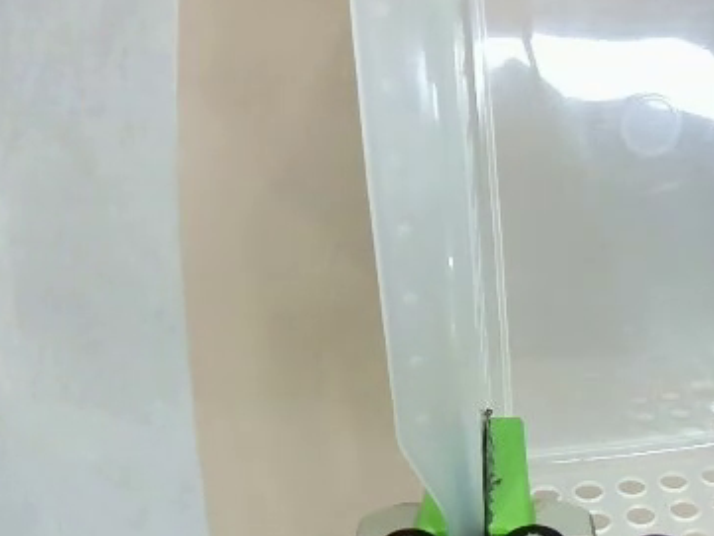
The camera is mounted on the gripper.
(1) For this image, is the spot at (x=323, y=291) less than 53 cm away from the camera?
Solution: Yes.
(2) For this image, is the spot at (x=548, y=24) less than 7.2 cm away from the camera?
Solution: No.
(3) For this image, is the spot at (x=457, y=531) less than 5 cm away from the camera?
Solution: No.
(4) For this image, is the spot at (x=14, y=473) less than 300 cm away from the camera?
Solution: Yes.
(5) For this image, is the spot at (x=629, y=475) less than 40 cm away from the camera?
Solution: Yes.
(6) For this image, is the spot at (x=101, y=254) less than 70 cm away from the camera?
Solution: No.
